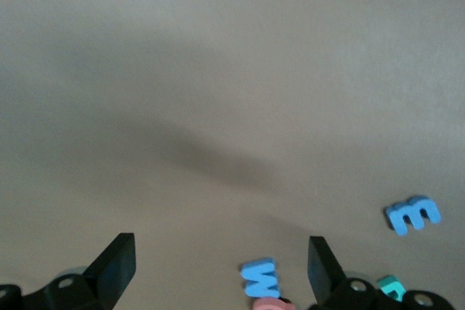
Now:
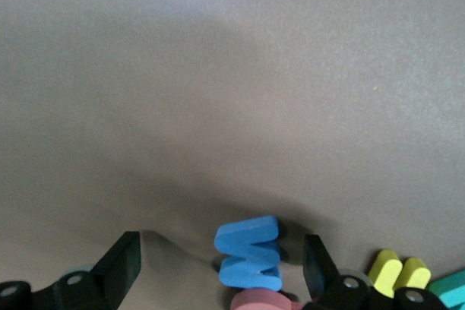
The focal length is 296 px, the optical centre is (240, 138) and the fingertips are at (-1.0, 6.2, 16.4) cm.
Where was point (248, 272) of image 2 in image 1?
[260, 289]
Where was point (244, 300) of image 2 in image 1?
[259, 304]
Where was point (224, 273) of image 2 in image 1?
[248, 290]
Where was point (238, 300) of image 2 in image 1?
[256, 304]
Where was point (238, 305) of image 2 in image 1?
[256, 306]
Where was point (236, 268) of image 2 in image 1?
[254, 287]
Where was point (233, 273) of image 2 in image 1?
[253, 289]
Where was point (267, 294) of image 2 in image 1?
[271, 300]
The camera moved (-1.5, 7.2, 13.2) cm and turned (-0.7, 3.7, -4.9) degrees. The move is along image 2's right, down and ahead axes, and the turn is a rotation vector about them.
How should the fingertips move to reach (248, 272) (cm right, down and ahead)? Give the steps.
Same point in image 1: (260, 289)
Lens distortion: small
Corrected for the turn = (260, 289) rotated by (0.7, -3.7, 4.9) degrees = (228, 285)
Shift in x = 228 - 248 = -20 px
Pixels from centre = 228 - 240 = -12 px
Depth = (focal length * move right - pixels from centre * move ahead) / shift = (296 * (-1.5) - (-12) * 13.2) / (-20) = (-444 - (-158.4)) / (-20) = -285.6 / (-20) = 14.3 cm
Right of the camera = (x - centre x) * depth / focal length = (248 - 240) * 14.3 / 296 = 0.4 cm
Down from the camera = (y - centre y) * depth / focal length = (272 - 138) * 14.3 / 296 = 6.5 cm
Offset = (right, down, depth) - fingertips = (0.4, 6.5, 14.3) - (-1.0, 6.2, 16.4) = (1.4, 0.3, -2.1) cm
Between the fingers? yes
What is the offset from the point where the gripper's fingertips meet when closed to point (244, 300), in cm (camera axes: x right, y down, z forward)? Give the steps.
Same point in image 1: (259, 304)
Lens distortion: small
Corrected for the turn = (259, 304) rotated by (0.7, -3.7, 4.9) degrees = (226, 299)
Shift in x = 226 - 244 = -18 px
Pixels from centre = 226 - 240 = -14 px
Depth = (focal length * move right - pixels from centre * move ahead) / shift = (296 * (-1.5) - (-14) * 13.2) / (-18) = (-444 - (-184.8)) / (-18) = -259.2 / (-18) = 14.4 cm
Right of the camera = (x - centre x) * depth / focal length = (244 - 240) * 14.4 / 296 = 0.2 cm
Down from the camera = (y - centre y) * depth / focal length = (300 - 138) * 14.4 / 296 = 7.9 cm
Offset = (right, down, depth) - fingertips = (0.2, 7.9, 14.4) - (-1.0, 6.2, 16.4) = (1.2, 1.7, -2.0) cm
Between the fingers? maybe
